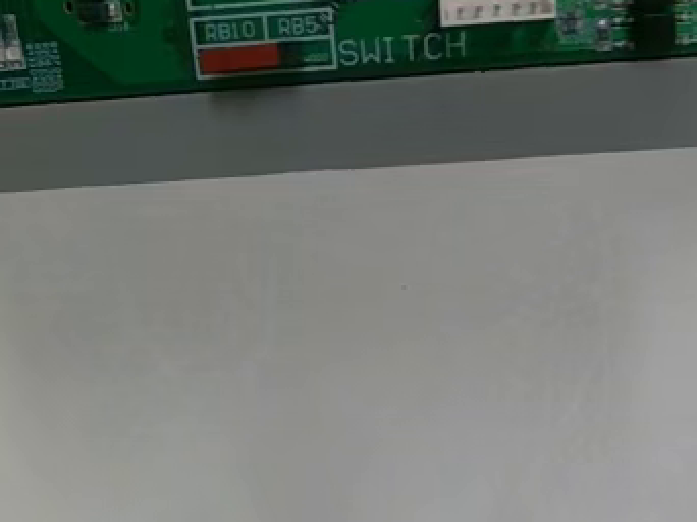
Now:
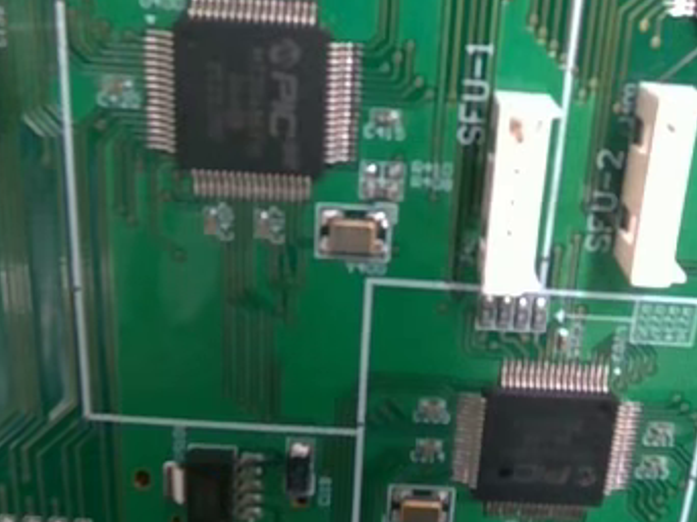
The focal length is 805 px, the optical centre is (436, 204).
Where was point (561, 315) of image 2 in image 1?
out of view
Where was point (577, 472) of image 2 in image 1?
out of view
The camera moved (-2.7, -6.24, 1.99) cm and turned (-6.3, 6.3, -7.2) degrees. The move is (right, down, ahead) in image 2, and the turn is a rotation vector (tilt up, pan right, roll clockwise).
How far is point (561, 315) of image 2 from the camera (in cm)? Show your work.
Match in image 1: out of view, so can't triangulate
Estimated depth ≈ 5.7 cm
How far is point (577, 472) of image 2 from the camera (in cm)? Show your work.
Match in image 1: out of view, so can't triangulate
Estimated depth ≈ 6.0 cm
